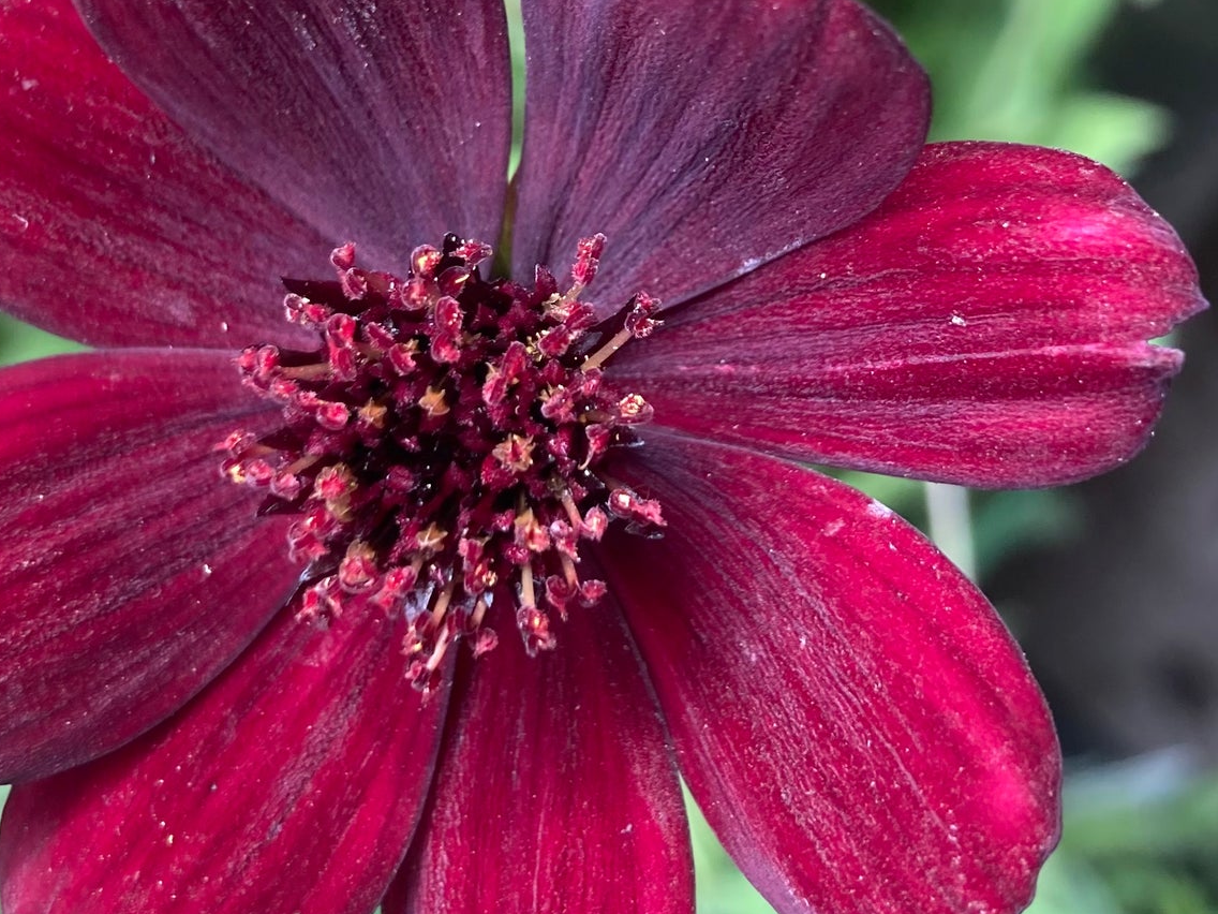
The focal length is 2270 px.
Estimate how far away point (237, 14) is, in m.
0.069
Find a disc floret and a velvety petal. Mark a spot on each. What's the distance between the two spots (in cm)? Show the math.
Disc floret: pixel (447, 443), depth ≈ 7.8 cm
Velvety petal: pixel (845, 720), depth ≈ 7.1 cm
Difference across the image ≈ 1.5 cm
Depth difference = 7.8 - 7.1 = 0.7 cm
Distance = sqrt(difference across the image^2 + depth difference^2) = sqrt(1.5^2 + 0.7^2) = 1.7 cm
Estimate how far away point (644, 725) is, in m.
0.076
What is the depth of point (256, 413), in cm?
7.8
